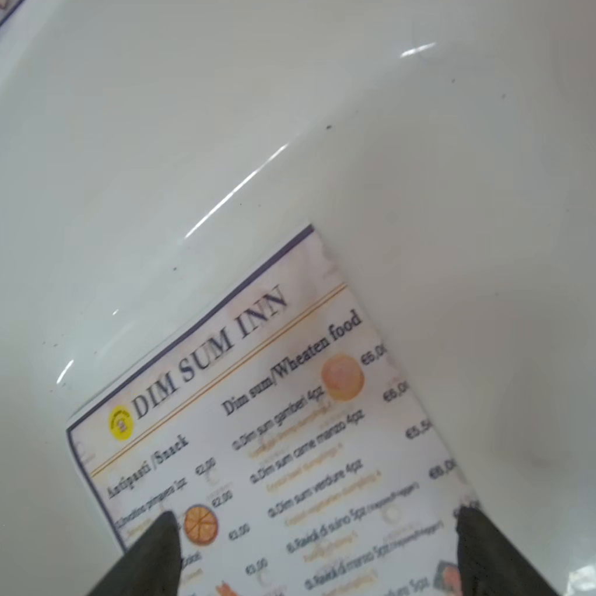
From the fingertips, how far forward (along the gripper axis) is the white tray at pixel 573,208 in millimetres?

38

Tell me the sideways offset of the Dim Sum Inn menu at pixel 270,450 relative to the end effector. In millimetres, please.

left by 20

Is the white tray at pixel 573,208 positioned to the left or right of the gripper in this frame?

right

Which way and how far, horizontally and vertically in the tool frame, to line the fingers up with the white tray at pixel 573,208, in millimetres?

right by 63, up by 65

